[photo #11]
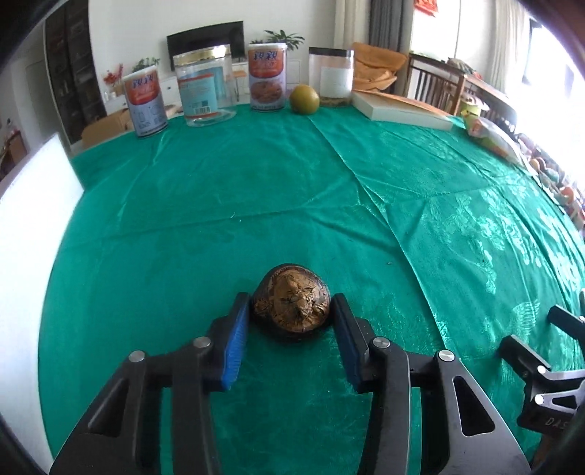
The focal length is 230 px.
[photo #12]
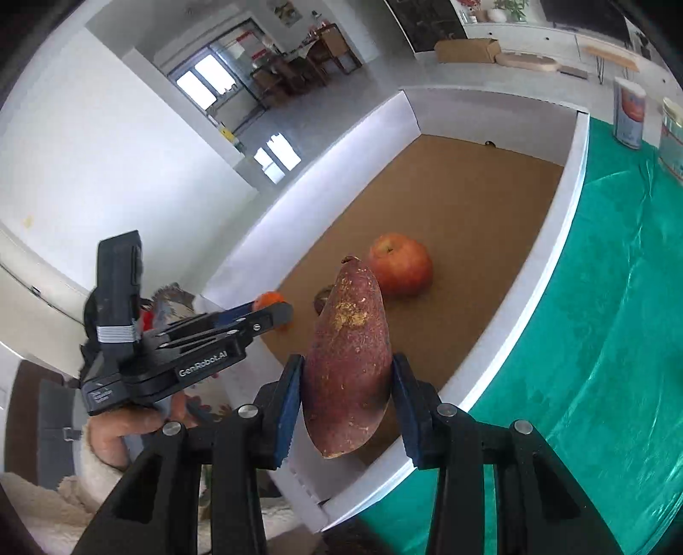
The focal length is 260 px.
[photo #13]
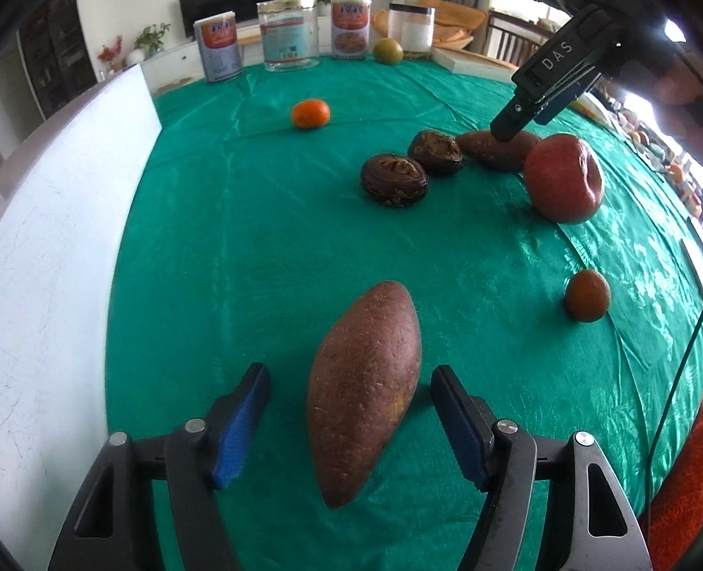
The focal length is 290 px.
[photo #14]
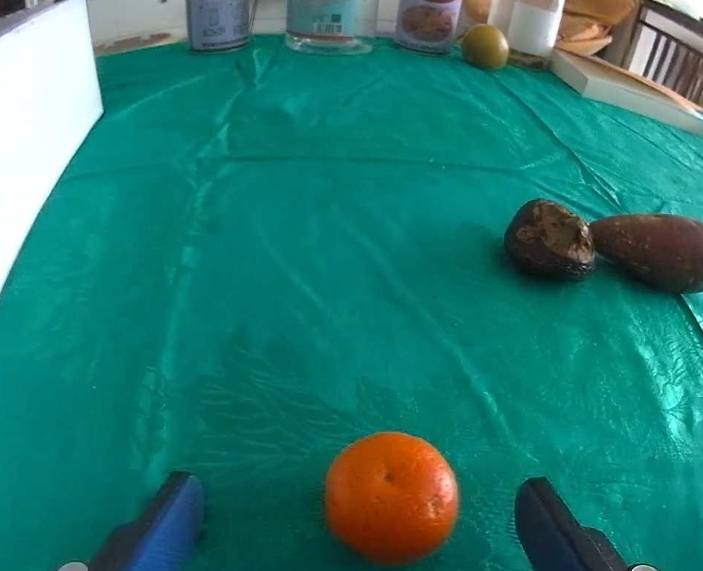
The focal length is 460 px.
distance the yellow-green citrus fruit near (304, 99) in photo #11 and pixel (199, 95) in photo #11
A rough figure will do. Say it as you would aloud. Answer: Sixteen centimetres
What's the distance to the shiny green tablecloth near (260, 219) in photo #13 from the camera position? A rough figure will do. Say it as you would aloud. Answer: Seventeen centimetres
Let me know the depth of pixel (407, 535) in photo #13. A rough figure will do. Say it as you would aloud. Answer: Eight centimetres
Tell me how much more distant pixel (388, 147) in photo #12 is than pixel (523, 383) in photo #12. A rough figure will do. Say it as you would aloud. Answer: Twenty-one centimetres
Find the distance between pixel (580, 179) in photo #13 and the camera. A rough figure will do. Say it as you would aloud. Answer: Thirteen centimetres
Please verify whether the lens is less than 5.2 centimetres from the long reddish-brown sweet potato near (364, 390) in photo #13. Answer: Nope
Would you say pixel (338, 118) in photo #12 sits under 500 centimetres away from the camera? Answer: Yep
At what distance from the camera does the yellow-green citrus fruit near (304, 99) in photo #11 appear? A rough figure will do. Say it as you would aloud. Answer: Thirty centimetres
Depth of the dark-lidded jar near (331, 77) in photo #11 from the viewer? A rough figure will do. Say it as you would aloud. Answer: Thirty-one centimetres
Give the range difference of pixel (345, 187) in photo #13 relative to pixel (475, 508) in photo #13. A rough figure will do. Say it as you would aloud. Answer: Ten centimetres
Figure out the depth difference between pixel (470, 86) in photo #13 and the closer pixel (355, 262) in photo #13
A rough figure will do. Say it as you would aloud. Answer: Eighteen centimetres
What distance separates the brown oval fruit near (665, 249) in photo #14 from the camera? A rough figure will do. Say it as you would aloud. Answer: Eighteen centimetres
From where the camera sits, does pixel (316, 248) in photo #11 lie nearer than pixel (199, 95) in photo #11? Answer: Yep
